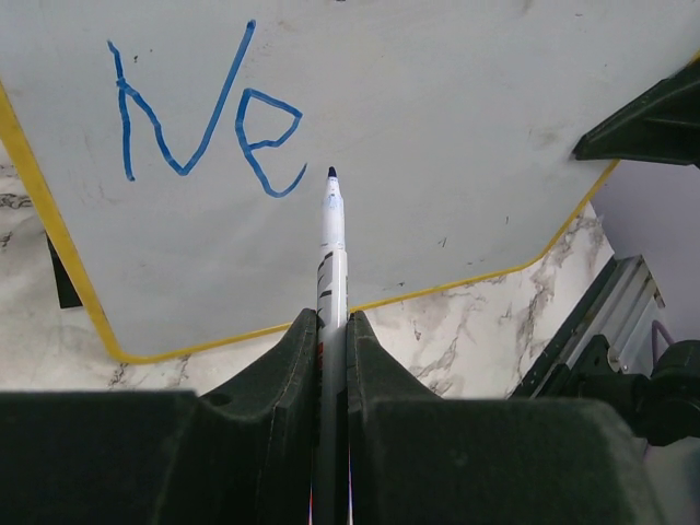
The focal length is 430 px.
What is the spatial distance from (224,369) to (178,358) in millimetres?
28

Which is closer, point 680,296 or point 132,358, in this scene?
point 132,358

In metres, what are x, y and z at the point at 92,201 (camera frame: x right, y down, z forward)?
(-0.090, -0.023, 0.146)

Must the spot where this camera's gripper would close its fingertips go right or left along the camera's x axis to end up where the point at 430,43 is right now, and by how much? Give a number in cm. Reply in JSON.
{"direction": "right", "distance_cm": 3.4}

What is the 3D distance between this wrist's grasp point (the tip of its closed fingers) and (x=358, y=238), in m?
0.08

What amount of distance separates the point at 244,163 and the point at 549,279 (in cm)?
43.7

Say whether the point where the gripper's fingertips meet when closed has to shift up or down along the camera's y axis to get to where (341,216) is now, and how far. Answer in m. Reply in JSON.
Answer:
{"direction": "up", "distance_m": 0.037}

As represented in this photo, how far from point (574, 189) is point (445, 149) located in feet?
0.39

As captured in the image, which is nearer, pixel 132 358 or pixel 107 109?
pixel 107 109

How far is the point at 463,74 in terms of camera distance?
166 mm

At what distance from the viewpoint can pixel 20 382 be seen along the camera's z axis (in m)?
0.20

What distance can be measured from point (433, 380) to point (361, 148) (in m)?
0.24

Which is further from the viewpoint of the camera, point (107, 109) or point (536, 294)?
point (536, 294)

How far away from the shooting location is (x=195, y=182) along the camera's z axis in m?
0.16

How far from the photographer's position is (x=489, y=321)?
41.6cm

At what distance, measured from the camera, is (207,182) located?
0.523 ft

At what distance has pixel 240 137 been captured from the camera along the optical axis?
151 mm

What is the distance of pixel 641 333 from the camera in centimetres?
60.8

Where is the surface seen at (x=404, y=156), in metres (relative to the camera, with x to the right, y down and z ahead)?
(0.022, -0.049, 0.188)

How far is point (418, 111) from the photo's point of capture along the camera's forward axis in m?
0.17

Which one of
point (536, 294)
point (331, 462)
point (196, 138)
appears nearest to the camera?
point (331, 462)

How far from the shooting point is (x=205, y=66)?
5.02 inches

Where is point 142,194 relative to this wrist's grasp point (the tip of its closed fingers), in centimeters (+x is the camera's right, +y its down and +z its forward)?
(-6.9, -4.5, 0.3)

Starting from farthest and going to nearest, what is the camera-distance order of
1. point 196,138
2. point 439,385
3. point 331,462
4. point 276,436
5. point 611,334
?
point 611,334 → point 439,385 → point 196,138 → point 331,462 → point 276,436

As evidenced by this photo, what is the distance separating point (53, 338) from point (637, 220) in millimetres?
729

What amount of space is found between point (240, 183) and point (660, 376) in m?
0.41

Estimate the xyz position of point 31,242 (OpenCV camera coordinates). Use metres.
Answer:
(-0.163, -0.013, 0.215)
